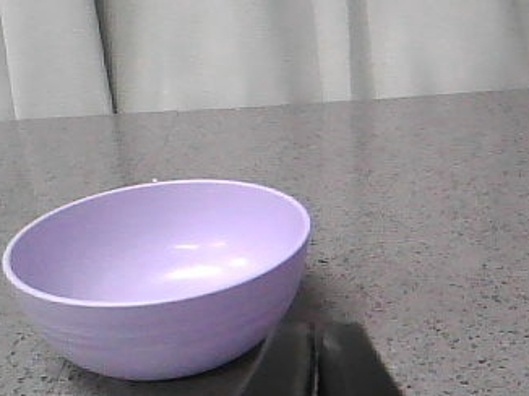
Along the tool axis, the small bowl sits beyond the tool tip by 258 mm.
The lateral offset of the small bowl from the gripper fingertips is 80 mm left.
